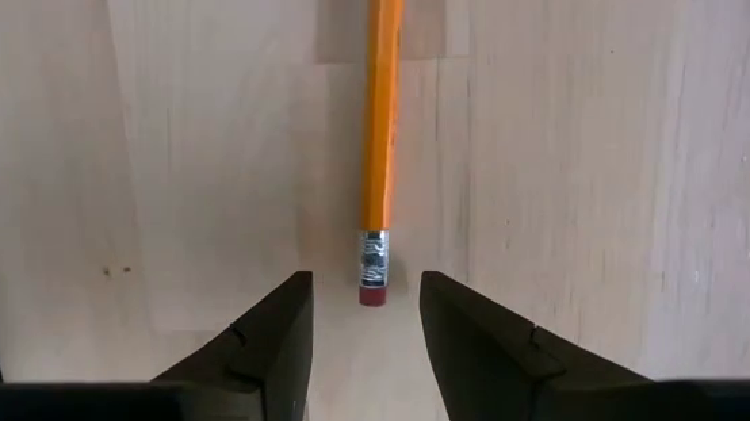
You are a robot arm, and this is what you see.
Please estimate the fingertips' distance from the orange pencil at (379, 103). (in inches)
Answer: 1.7 inches
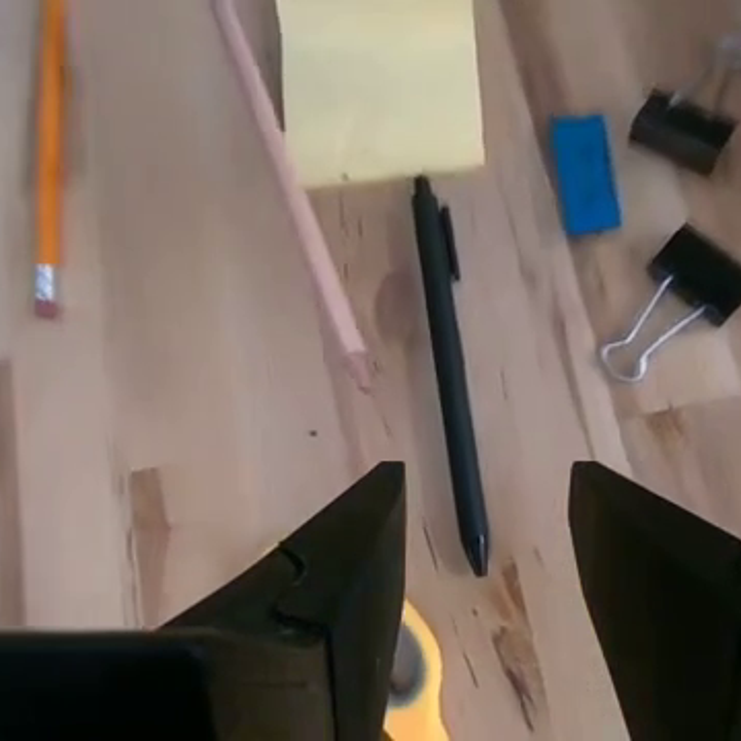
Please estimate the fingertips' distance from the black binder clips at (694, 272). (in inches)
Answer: 5.8 inches
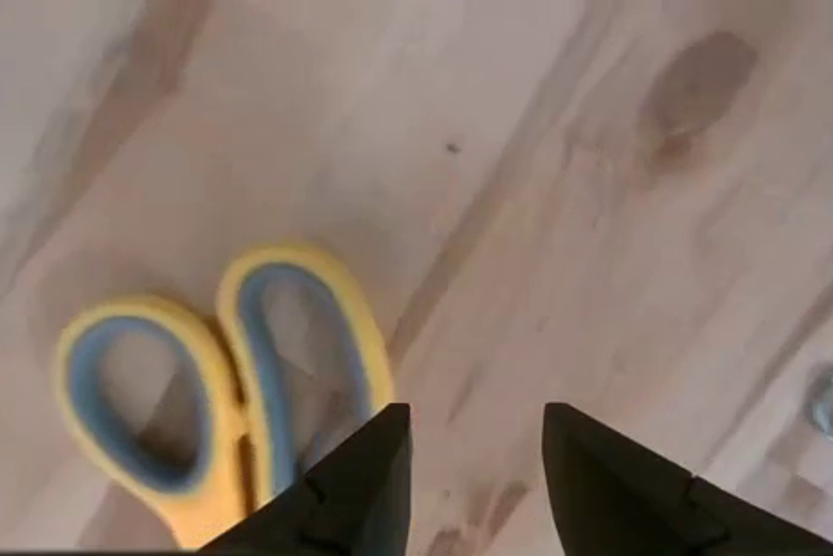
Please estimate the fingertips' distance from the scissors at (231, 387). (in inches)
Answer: 2.4 inches
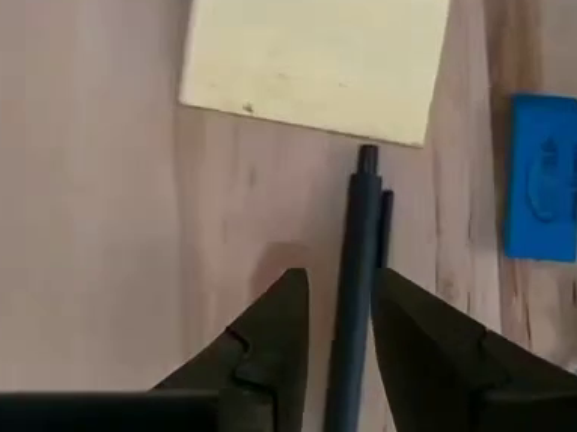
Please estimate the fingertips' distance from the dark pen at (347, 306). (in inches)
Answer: 1.4 inches
